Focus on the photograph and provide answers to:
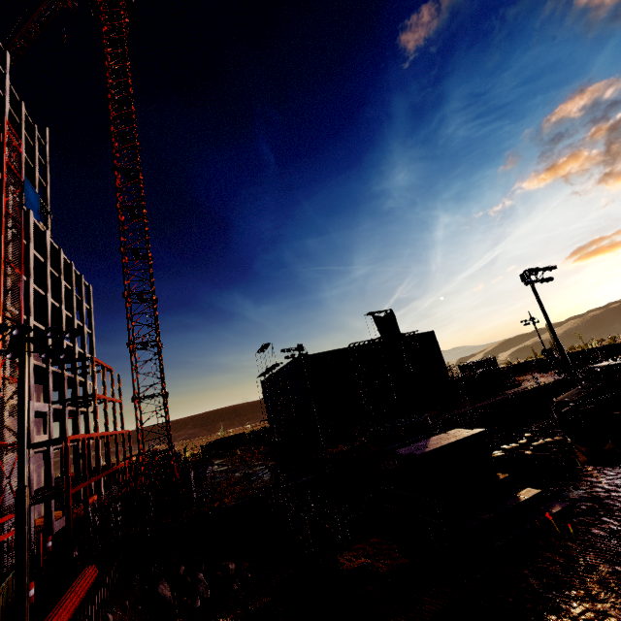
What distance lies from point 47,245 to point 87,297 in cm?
1601

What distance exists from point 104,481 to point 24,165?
5103 cm

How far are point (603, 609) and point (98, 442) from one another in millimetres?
37950

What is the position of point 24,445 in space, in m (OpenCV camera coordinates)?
(-10.10, 4.79, 10.98)

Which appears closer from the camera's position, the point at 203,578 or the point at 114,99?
the point at 203,578

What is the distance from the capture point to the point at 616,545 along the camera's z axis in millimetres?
9312

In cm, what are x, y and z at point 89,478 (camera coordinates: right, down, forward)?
(-2165, 1651, 3045)

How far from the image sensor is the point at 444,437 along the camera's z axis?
15.1 m

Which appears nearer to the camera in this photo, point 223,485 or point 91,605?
point 91,605

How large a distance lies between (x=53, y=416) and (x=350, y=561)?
44.0m

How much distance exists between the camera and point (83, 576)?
15.1 m

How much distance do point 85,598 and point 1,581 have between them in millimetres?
4689

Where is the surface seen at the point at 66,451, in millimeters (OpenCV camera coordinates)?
(-19133, 11069, 24344)

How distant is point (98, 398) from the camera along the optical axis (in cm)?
3462

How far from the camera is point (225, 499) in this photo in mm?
25219

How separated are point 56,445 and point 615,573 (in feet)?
132

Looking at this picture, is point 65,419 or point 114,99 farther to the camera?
point 114,99

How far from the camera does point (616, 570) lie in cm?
851

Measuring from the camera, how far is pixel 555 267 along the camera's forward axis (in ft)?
73.2

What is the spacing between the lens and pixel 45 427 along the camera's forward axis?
99.2ft

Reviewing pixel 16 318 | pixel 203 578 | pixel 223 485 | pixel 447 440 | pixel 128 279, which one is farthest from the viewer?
pixel 128 279

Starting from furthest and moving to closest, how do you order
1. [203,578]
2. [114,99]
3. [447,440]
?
[114,99], [203,578], [447,440]

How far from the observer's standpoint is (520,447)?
1645cm
